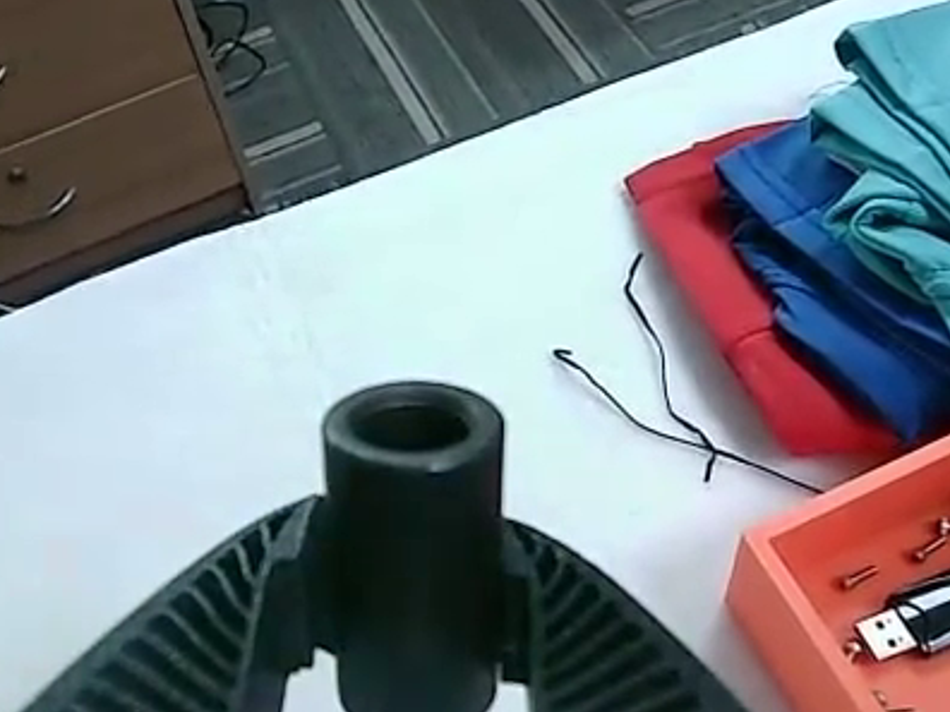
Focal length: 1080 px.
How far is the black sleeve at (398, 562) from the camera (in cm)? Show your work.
Real size ≈ 2.3 cm
Endpoints: (320, 562), (504, 562)
Size in the image = 504 - 320 = 184 px
Distance = focal length × real size / size in the image = 1080 × 2.3 / 184 = 13.5 cm
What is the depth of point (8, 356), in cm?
42.3
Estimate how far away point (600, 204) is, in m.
0.42
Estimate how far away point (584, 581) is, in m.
0.12
